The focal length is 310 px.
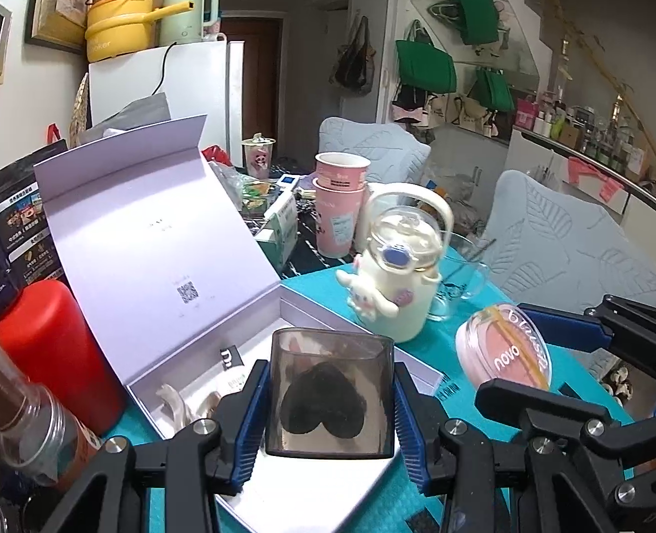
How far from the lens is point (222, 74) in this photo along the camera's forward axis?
2.646 feet

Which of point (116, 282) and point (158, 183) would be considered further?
point (158, 183)

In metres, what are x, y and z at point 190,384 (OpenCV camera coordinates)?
(-0.153, 0.129, 0.298)

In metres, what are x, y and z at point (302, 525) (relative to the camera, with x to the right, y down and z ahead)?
(-0.021, 0.216, 0.189)

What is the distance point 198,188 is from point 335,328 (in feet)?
0.789

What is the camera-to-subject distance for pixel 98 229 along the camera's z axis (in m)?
0.258

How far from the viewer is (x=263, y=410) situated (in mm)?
89

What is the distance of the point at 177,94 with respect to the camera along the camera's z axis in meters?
0.767

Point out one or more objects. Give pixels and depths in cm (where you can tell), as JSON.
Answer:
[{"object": "compact", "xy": [506, 353], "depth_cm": 10.8}, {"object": "smoky clear square case", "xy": [331, 393]}, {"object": "open white gift box", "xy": [273, 515], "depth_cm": 19.4}, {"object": "red canister", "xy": [53, 350]}, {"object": "cream cartoon-figure bottle", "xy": [396, 283], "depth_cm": 31.6}]

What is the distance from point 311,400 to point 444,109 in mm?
2424

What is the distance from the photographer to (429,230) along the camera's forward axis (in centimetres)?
31.8

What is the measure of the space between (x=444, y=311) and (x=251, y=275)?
27.0cm

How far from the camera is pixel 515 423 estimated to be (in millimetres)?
88

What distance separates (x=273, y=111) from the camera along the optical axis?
3.581 m

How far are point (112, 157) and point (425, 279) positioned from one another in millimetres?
379

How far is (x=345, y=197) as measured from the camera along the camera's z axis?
479mm

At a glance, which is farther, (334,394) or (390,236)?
(390,236)

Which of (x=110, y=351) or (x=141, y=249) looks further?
(x=141, y=249)
